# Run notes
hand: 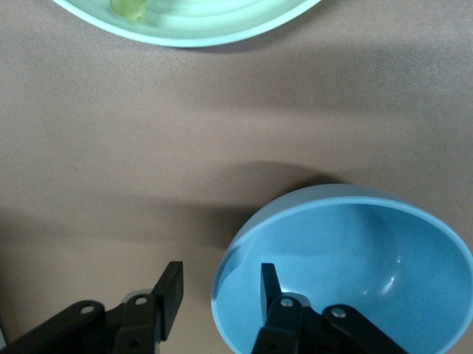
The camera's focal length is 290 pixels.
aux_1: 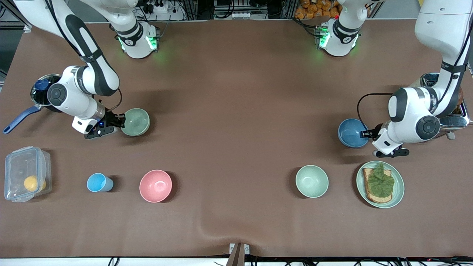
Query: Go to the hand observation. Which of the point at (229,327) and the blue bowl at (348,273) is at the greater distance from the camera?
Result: the blue bowl at (348,273)
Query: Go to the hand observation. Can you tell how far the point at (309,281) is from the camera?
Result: ~20.1 centimetres
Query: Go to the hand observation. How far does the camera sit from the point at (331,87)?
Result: ~15.7 centimetres
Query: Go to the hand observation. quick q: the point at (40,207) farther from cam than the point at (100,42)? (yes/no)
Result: yes
